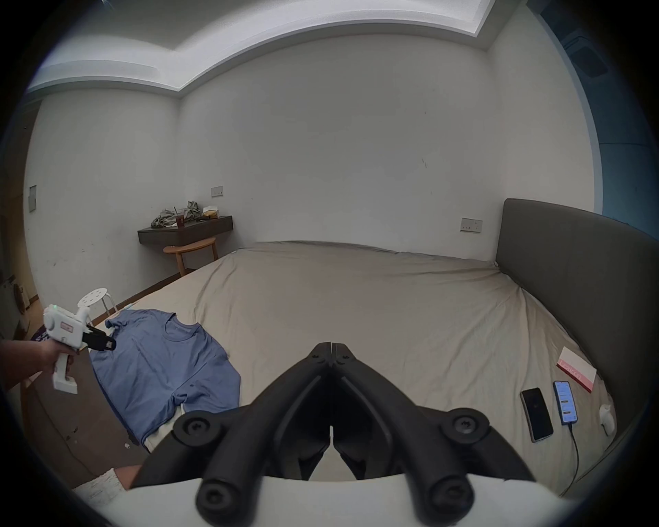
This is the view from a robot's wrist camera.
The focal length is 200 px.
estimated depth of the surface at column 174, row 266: 1.864m
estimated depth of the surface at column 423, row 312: 0.653m
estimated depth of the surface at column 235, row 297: 0.764m
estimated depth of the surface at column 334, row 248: 1.422m
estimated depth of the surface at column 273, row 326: 0.601m
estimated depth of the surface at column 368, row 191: 1.292m
